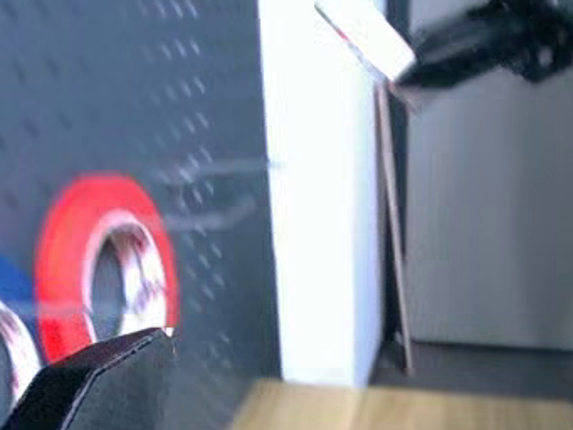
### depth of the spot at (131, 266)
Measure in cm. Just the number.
34.4

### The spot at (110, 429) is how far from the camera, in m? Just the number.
0.079

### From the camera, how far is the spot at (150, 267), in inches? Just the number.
13.9

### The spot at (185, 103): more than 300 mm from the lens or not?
yes

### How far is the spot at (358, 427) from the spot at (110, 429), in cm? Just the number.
47.7

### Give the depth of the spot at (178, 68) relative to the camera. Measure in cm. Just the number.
43.7

